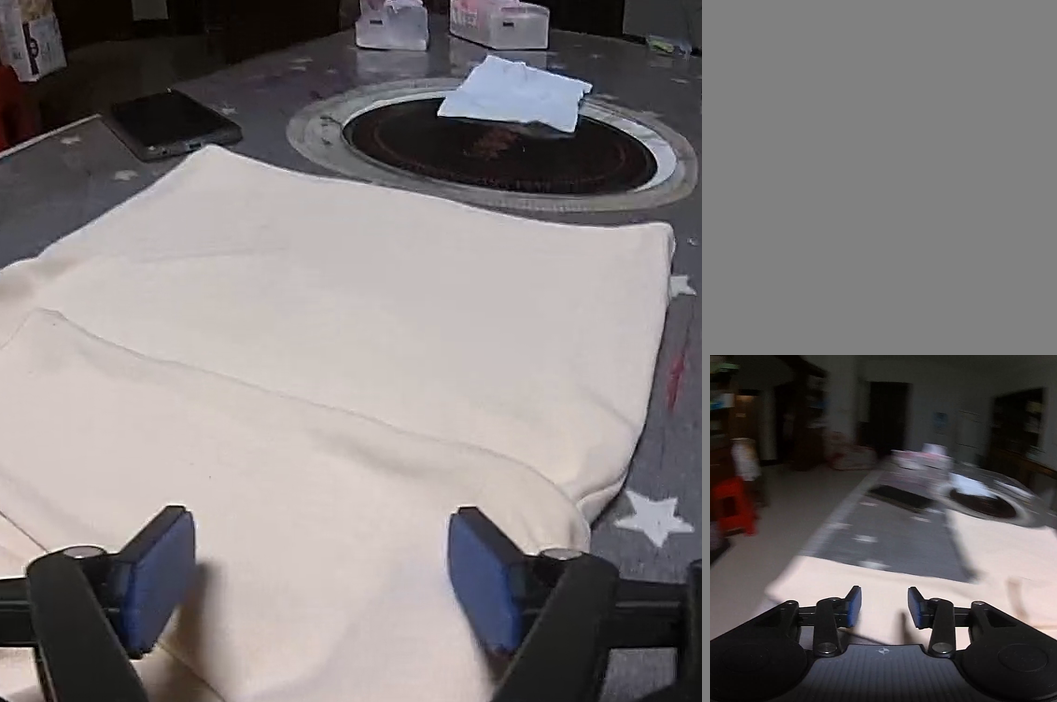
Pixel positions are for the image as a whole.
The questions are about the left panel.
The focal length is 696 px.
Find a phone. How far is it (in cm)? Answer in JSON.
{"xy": [177, 125], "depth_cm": 50.7}
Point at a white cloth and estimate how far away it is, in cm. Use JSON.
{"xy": [514, 93], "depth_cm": 58.3}
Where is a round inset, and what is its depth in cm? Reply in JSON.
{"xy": [494, 156], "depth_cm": 46.7}
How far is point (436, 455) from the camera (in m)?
0.200
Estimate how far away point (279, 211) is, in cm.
36.0
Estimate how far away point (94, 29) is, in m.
4.385
